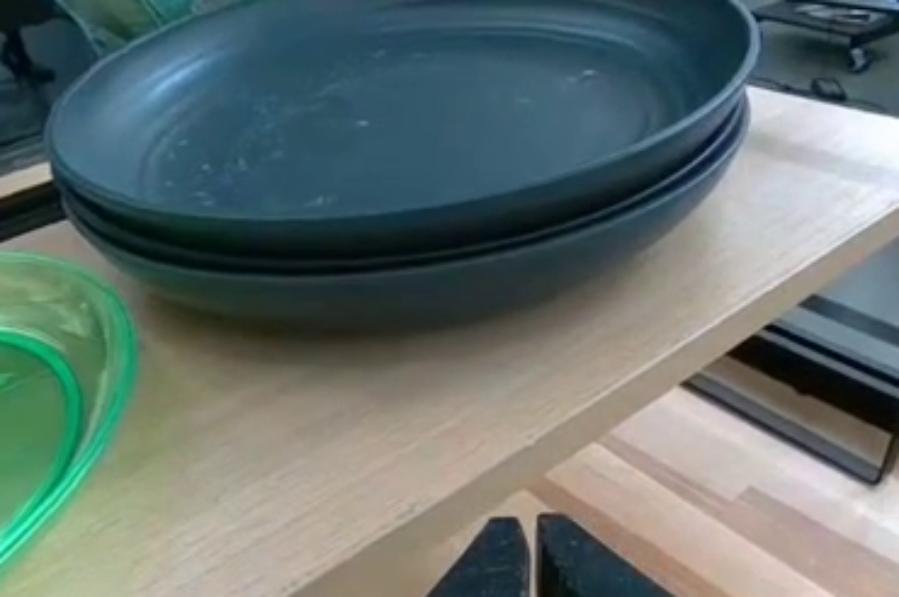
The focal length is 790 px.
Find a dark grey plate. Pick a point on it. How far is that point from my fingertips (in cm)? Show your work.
Where the fingertips would meet: pixel (532, 548), depth: about 10.9 cm
Dark grey plate: pixel (377, 112), depth: about 26.2 cm
Ahead = object depth - fingertip depth = 26.2 - 10.9 = 15.3 cm
Right of the fingertips: about -3.6 cm
Down from the fingertips: about -11.9 cm
Straight-line distance = sqrt(ahead^2 + right^2 + down^2) = sqrt(15.3^2 + (-3.6)^2 + (-11.9)^2) = 19.7 cm
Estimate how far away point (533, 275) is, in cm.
17.5
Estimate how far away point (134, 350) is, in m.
0.196
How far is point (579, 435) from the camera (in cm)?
17.5
